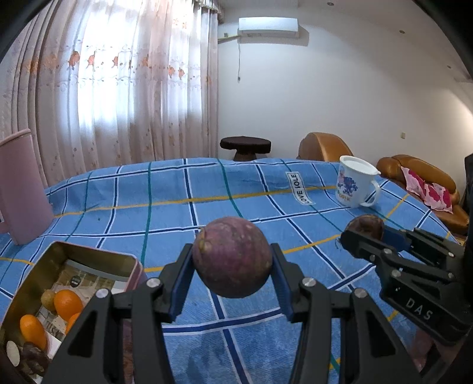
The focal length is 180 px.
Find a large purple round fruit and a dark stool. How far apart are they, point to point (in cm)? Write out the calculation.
Large purple round fruit: pixel (232, 258), depth ≈ 8.5 cm
Dark stool: pixel (247, 147), depth ≈ 195.8 cm
Offset in the image plane ≈ 66.7 cm
Depth offset = 195.8 − 8.5 = 187.3 cm
Total distance = √(offset in the image plane² + depth offset²) = √(66.7² + 187.3²) = 198.8 cm
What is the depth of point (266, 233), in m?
0.265
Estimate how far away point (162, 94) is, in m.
1.258
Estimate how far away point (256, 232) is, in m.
0.099
